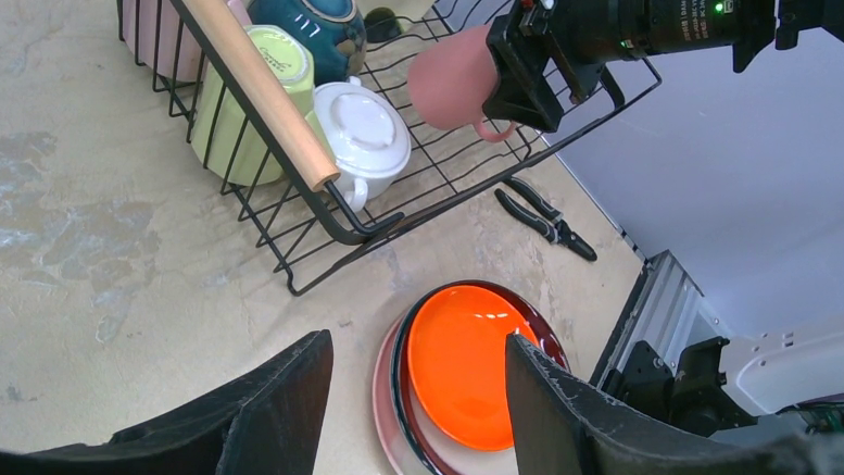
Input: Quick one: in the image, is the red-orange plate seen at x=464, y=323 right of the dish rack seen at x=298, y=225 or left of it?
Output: right
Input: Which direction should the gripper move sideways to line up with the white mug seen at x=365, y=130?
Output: left
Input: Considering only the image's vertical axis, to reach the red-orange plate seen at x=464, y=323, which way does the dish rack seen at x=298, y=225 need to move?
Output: down
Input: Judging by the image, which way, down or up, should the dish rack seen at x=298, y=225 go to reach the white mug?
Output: up
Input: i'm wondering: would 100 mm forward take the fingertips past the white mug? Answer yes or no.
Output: No.
